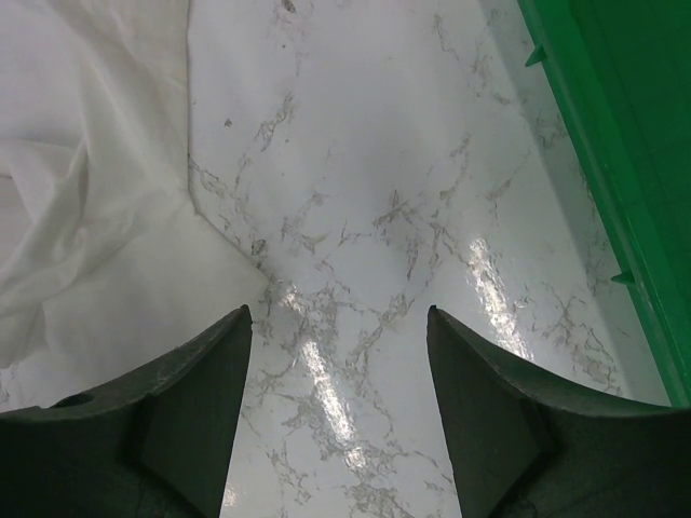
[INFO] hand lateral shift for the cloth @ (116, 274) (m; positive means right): -0.16
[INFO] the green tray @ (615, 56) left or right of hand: right
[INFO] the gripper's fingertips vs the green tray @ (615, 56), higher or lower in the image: lower
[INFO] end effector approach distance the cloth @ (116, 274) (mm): 105
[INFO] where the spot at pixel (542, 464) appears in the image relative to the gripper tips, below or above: below
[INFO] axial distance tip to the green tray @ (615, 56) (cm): 15
